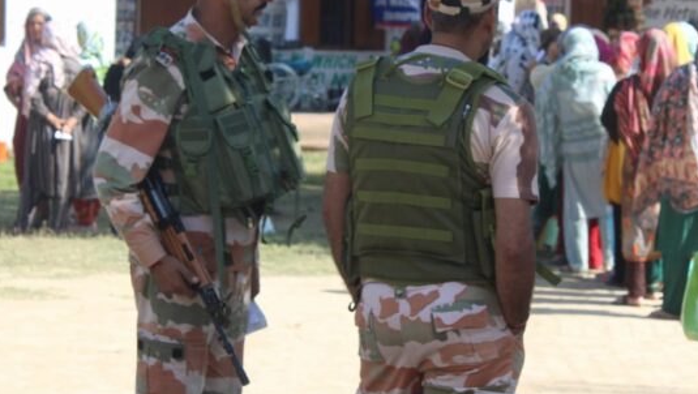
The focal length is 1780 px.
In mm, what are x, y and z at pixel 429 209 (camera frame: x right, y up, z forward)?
(212, -33, 4677)

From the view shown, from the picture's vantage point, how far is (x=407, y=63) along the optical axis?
477cm

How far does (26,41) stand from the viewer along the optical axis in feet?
48.1

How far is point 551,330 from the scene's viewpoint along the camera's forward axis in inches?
415

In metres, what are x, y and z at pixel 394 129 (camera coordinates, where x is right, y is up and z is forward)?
(0.12, 0.18, 4.70)

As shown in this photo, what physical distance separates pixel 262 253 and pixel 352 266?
29.5 feet

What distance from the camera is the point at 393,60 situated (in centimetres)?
478

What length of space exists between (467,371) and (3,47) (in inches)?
706

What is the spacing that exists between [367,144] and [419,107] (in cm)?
19

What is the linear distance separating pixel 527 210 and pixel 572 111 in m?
8.03

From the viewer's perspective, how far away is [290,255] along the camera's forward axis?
13885 mm

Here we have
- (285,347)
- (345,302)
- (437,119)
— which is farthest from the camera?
(345,302)

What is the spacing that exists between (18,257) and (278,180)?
8.36 metres

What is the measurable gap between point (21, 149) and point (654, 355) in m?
7.08

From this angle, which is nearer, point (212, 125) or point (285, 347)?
point (212, 125)

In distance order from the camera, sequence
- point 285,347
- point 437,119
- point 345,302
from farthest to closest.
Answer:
point 345,302
point 285,347
point 437,119

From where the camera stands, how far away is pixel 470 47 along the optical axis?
15.7 feet

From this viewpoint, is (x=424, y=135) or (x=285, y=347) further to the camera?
(x=285, y=347)

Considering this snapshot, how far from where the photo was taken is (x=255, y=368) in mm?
9170

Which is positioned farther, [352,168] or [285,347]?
[285,347]

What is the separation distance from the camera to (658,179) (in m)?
10.8

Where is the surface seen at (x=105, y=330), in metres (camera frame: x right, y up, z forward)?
(-1.40, -0.77, 10.31)

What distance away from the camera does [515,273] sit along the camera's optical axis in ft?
15.1
